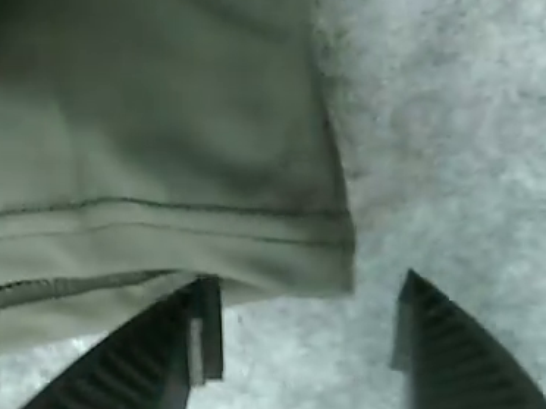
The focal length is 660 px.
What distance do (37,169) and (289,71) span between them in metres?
0.06

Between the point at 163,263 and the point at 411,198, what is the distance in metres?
0.06

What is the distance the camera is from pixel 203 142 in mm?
143

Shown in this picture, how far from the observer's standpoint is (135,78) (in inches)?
5.64

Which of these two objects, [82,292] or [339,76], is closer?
[339,76]

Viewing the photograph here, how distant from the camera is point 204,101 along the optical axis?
0.14m

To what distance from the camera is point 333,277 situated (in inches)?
6.26

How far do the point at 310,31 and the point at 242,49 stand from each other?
15 mm

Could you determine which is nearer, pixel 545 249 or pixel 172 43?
pixel 172 43

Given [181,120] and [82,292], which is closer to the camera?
[181,120]

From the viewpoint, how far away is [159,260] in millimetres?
150

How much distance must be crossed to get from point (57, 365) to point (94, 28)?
9.1cm

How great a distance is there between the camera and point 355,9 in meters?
0.14

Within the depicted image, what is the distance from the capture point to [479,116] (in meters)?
0.15

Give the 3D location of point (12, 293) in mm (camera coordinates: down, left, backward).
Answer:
(22, 65, -165)

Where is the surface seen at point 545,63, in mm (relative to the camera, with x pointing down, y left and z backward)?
(-31, -59, -146)

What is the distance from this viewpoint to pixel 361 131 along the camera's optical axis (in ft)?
0.49

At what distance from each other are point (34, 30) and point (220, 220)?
2.22 inches

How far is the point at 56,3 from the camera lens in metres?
0.14

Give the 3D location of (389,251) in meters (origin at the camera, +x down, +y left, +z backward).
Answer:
(0.012, -0.029, -0.164)

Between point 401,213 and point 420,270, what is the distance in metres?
0.02
